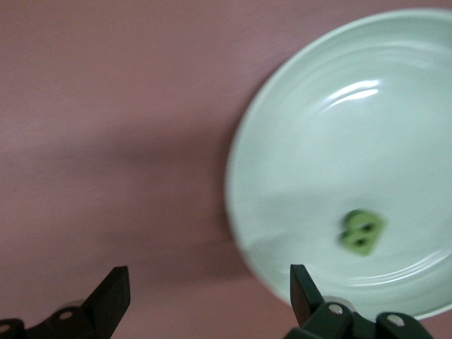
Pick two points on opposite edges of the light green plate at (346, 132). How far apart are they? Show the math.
True span ≈ 17.8 cm
Edges: (339, 28), (339, 296)
Span in pixels = 296 − 28 = 268 px
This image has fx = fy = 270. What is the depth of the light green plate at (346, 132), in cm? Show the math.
Distance = focal length × true span / span in pixels = 270 × 17.8 / 268 = 17.9 cm
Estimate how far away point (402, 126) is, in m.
0.18
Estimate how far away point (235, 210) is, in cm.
17.4
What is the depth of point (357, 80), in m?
0.17
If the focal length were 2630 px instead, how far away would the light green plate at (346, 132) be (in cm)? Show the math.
Distance = focal length × true span / span in pixels = 2630 × 17.8 / 268 = 174.7 cm
